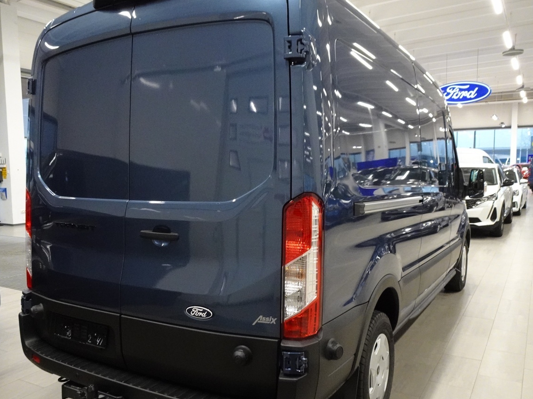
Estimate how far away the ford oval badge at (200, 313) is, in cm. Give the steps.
Opposite edges: (185, 310), (212, 314)
Real size ≈ 12.5 cm
Size in the image = √((212 - 185)² + (314 - 310)²) = 27 px
Focal length ≈ 470 px
Depth = focal length × real size / size in the image = 470 × 12.5 / 27 = 217.6 cm
